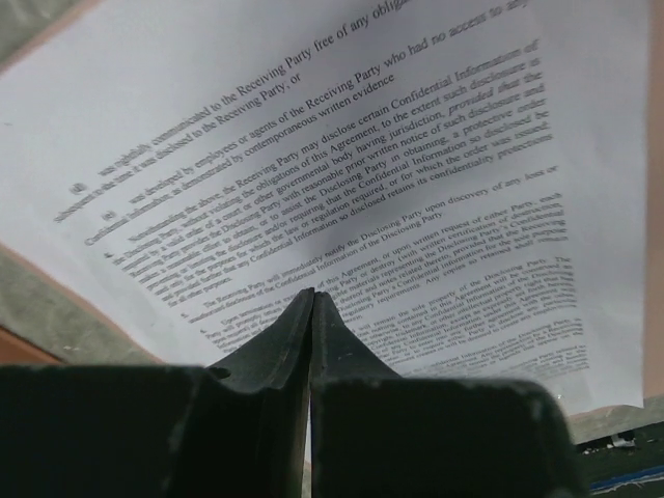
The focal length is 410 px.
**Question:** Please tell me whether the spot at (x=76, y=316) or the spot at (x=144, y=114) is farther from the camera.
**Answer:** The spot at (x=76, y=316).

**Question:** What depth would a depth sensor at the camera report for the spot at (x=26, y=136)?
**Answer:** 12.7 centimetres.

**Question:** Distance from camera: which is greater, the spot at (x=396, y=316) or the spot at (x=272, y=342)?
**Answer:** The spot at (x=396, y=316).

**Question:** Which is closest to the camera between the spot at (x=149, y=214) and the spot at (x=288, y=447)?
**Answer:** The spot at (x=288, y=447).

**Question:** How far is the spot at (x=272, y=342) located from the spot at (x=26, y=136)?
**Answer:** 10.6 centimetres.

